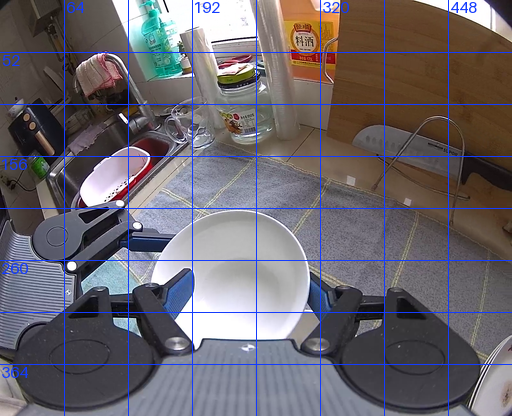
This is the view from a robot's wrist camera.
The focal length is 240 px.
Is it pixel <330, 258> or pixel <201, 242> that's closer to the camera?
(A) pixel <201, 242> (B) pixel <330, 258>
A
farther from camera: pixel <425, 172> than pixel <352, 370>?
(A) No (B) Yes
B
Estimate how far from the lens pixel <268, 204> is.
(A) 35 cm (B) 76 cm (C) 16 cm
A
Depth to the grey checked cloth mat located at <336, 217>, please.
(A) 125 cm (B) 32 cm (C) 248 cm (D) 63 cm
B
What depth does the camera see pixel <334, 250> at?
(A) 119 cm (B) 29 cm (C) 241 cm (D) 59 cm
B
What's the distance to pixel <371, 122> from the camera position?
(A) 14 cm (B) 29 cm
B
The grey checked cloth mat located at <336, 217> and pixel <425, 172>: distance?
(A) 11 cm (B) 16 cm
B
